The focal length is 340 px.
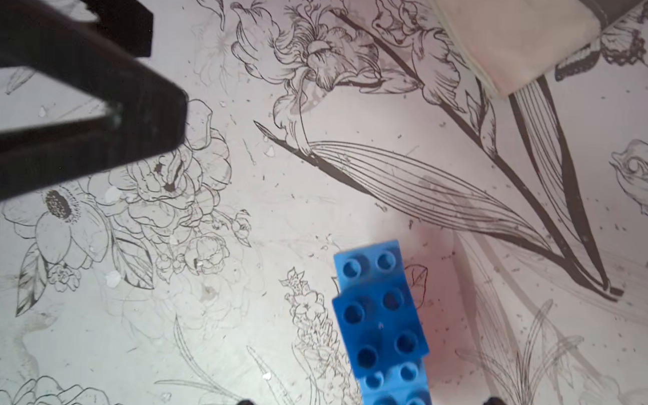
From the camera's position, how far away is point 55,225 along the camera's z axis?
0.276 m

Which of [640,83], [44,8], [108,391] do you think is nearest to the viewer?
[44,8]

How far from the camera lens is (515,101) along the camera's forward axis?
220 mm

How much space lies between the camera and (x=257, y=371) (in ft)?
0.786

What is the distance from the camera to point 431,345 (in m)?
0.218

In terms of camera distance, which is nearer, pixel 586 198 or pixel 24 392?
pixel 586 198

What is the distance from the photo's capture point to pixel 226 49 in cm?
26.2

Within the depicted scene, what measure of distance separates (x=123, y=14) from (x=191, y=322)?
7.40 inches

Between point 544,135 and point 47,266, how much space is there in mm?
367

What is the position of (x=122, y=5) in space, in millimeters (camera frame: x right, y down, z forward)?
(-65, -60, 127)

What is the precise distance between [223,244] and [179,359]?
8.3 centimetres

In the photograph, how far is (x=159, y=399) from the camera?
251 mm

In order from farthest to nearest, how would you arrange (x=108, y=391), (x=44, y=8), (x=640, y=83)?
1. (x=108, y=391)
2. (x=640, y=83)
3. (x=44, y=8)

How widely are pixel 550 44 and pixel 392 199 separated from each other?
142 millimetres

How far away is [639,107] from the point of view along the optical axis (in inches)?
8.04

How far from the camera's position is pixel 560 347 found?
7.94 inches

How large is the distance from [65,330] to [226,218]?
0.143 metres

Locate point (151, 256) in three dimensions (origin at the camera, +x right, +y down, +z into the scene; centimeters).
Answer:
(-12.2, 3.8, 26.1)

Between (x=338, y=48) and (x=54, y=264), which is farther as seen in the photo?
(x=54, y=264)

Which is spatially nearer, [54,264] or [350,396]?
[350,396]

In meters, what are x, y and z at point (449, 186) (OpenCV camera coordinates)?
(0.088, -0.010, 0.224)

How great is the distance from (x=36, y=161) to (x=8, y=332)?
0.281m

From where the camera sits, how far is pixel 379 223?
23.1 centimetres
